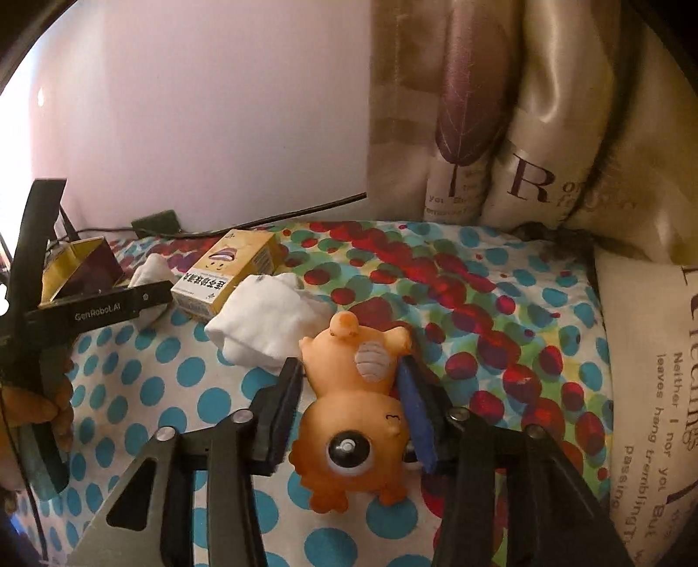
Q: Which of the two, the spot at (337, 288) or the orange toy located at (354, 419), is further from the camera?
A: the spot at (337, 288)
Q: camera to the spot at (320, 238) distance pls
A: around 25.2 centimeters
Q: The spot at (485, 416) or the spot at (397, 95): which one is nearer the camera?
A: the spot at (485, 416)
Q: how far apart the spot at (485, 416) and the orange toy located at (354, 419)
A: around 7.9 centimeters
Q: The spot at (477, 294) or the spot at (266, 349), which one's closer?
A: the spot at (266, 349)
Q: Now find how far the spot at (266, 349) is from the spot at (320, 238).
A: around 15.0 centimeters
